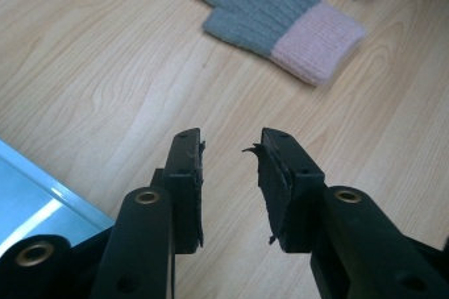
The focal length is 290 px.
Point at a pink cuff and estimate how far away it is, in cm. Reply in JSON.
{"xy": [325, 34], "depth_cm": 24.3}
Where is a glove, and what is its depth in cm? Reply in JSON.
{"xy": [296, 32], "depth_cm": 24.5}
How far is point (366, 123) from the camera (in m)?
0.238
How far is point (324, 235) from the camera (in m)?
0.077
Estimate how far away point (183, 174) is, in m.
0.083
